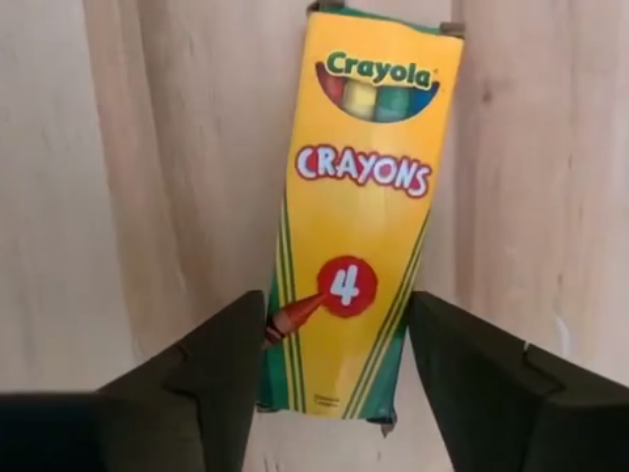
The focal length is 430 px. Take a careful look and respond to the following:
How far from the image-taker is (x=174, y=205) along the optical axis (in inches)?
4.41

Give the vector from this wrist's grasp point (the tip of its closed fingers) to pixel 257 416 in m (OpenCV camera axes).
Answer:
(-0.023, 0.033, 0.015)

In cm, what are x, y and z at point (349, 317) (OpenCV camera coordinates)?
(0.8, 1.9, 10.0)

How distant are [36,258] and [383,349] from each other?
0.094m

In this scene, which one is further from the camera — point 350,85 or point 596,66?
point 596,66

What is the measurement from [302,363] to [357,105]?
2.42 inches

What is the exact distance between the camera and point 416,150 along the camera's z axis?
97mm

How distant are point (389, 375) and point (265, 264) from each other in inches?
1.71

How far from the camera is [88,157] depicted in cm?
10.8

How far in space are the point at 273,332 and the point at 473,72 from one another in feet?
0.280

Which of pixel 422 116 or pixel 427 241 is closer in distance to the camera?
pixel 422 116

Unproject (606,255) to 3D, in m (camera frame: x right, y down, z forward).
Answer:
(0.086, 0.006, 0.126)

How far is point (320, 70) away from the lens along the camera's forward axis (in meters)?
0.097

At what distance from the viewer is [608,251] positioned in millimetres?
126

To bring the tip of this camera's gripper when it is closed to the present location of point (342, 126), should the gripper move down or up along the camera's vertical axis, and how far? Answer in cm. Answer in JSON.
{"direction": "up", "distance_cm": 4.5}

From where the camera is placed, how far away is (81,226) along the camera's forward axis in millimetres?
110

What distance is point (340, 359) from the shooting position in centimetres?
10.1

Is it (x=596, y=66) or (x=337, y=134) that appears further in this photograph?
(x=596, y=66)

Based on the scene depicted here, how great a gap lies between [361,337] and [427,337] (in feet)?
0.053

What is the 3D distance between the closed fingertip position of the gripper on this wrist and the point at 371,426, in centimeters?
4.3

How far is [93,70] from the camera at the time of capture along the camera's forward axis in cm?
10.4

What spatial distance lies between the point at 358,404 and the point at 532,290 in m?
0.063

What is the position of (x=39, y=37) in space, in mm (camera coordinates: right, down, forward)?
(-68, -49, 102)

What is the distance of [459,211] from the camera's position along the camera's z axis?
0.393 ft

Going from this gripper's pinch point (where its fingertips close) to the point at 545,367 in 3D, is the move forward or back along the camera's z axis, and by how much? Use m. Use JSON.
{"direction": "back", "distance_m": 0.044}
